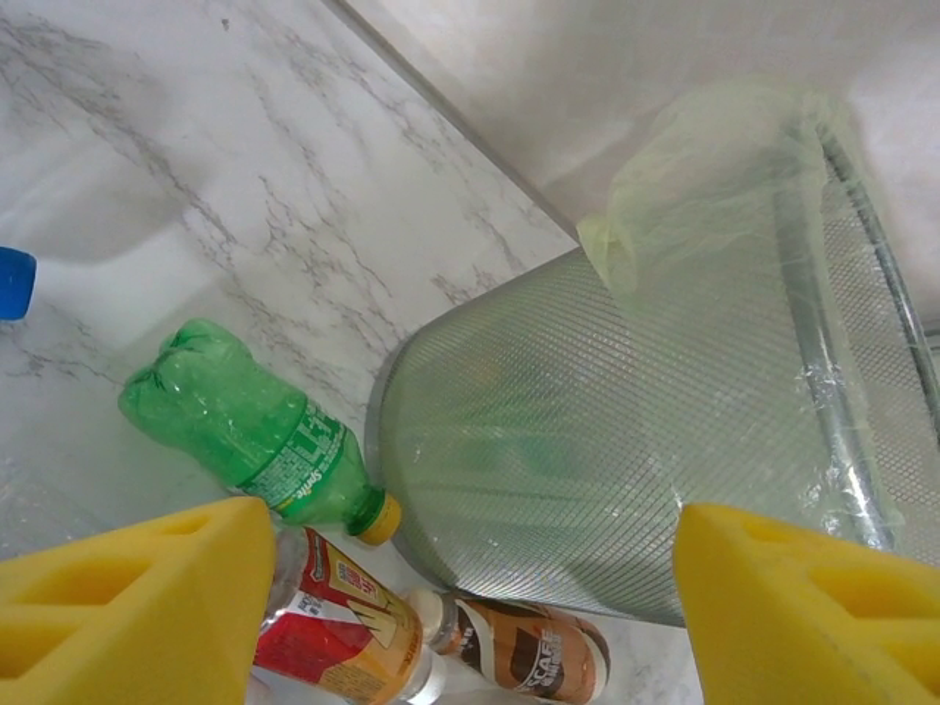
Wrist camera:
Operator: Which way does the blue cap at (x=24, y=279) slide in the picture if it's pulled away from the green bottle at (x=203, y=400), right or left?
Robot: left
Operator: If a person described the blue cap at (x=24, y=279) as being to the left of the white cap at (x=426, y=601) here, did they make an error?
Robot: no
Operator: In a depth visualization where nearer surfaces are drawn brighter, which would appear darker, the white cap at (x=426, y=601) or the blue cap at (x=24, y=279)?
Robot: the white cap
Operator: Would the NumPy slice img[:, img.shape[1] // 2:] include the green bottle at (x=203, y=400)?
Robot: no
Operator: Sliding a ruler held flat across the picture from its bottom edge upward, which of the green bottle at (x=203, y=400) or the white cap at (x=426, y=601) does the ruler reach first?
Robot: the white cap
